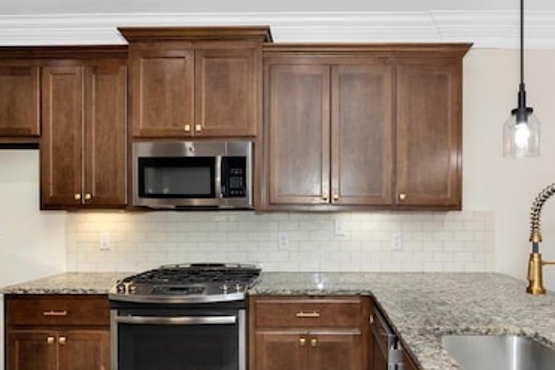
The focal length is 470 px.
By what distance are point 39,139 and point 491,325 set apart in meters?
2.88

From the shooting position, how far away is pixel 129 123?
10.1 ft

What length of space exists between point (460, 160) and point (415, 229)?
23.5 inches

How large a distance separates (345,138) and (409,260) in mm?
1011

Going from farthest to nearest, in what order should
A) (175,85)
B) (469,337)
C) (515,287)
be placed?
(175,85) → (515,287) → (469,337)

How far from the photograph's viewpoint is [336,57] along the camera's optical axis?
304cm

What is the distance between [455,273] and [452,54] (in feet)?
4.84

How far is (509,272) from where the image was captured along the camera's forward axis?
10.4 ft

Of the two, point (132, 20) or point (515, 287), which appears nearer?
point (515, 287)

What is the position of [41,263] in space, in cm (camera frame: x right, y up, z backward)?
(-172, -58, -347)

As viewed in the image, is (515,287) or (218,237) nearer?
(515,287)

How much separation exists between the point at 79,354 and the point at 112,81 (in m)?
1.72

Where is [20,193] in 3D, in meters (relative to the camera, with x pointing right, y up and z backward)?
(-1.85, -0.07, -3.49)

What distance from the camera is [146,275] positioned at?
307cm

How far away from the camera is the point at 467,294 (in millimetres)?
2347

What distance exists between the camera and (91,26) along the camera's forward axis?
339cm

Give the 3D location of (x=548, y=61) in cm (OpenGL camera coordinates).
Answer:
(191, 86, -323)

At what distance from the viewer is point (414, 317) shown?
1.85 meters

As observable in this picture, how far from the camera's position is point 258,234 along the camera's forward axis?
334cm

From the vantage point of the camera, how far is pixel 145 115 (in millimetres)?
3053

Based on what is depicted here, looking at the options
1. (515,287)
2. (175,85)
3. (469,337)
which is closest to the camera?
(469,337)

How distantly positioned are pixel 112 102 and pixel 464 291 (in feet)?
8.03

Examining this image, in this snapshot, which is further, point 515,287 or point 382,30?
point 382,30
